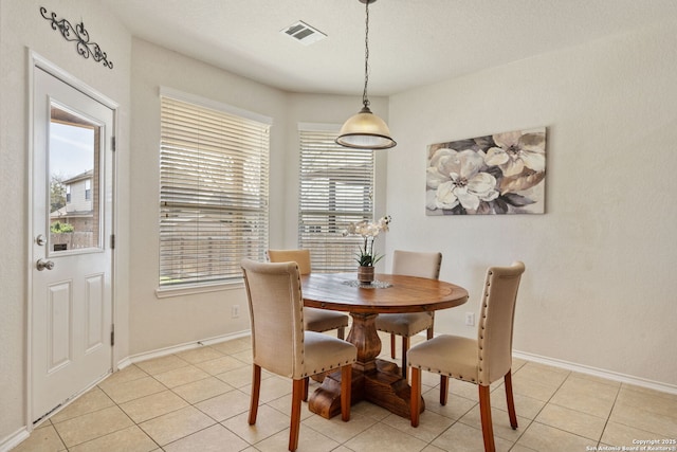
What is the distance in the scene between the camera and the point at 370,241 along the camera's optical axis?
4.30 meters

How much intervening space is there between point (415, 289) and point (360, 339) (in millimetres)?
515

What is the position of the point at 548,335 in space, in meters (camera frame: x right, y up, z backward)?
(1.81, -0.94, -3.18)

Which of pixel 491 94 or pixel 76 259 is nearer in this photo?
pixel 76 259

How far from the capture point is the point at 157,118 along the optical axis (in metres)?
3.18

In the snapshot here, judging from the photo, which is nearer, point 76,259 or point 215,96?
point 76,259

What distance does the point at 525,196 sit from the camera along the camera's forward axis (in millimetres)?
3256

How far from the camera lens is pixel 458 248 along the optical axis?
3.72m

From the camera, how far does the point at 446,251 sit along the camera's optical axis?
3.79 m

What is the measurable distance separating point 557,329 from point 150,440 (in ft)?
10.2

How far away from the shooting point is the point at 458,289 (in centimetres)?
241

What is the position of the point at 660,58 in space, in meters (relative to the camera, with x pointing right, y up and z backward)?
(2.35, 1.22, -2.69)

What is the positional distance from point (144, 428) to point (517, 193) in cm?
329

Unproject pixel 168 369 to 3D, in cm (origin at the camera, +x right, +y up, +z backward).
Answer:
(-134, -113, -291)

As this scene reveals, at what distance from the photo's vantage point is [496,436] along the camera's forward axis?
2.05 metres

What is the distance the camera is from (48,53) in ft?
6.95

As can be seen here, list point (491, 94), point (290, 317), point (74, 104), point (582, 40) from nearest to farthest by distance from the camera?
1. point (290, 317)
2. point (74, 104)
3. point (582, 40)
4. point (491, 94)

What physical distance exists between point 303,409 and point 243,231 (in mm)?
2030

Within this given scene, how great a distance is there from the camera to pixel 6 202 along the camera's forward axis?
1874 millimetres

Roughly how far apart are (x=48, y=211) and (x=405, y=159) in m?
3.23

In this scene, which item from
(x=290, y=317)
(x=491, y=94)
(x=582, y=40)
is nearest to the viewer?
(x=290, y=317)

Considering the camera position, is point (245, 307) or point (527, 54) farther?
point (245, 307)

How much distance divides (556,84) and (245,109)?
2.90 meters
